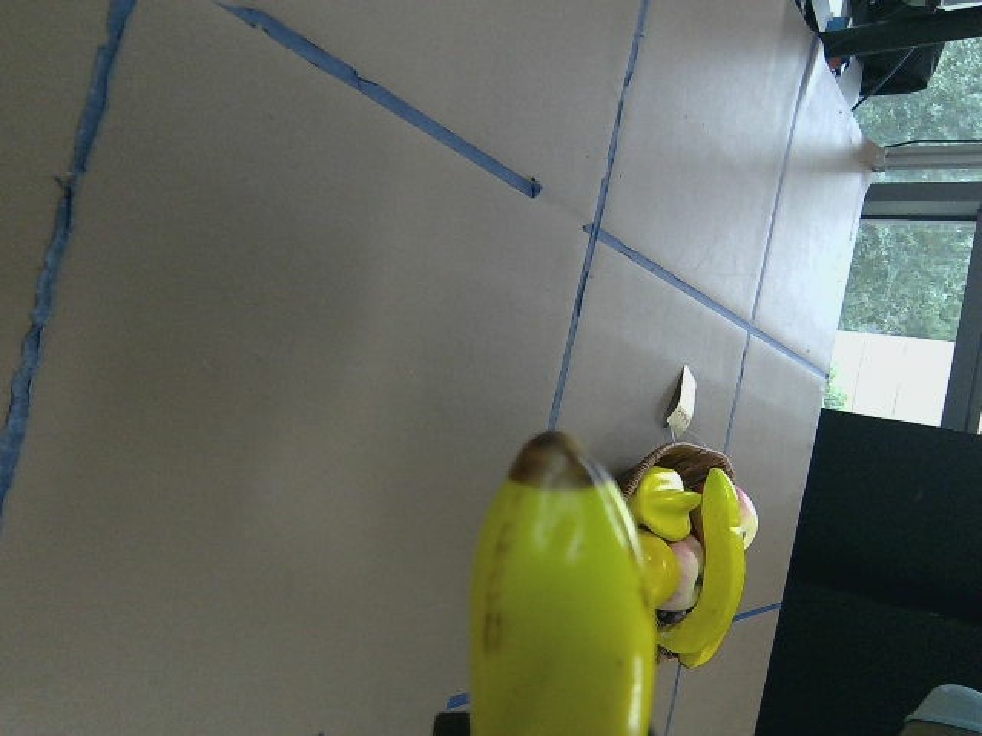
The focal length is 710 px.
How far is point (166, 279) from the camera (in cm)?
33.8
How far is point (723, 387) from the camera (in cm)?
88.2
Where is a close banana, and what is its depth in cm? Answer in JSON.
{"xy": [560, 614], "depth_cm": 14.4}
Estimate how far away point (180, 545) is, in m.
0.363
